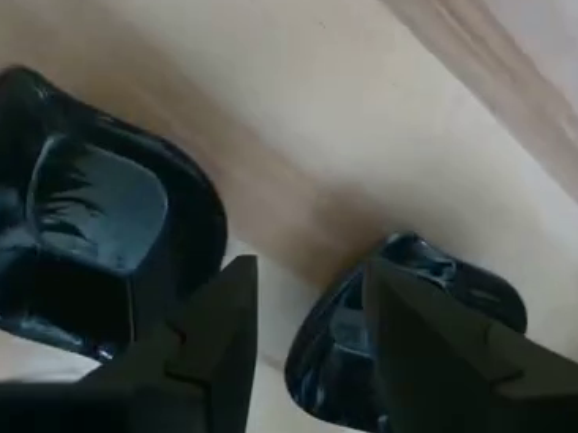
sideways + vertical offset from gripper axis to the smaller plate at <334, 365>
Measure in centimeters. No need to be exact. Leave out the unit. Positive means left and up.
-2, -7
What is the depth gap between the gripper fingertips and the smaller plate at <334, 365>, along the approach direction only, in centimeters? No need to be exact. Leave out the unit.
5
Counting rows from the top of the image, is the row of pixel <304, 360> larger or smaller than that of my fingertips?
larger
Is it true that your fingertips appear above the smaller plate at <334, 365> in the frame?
yes
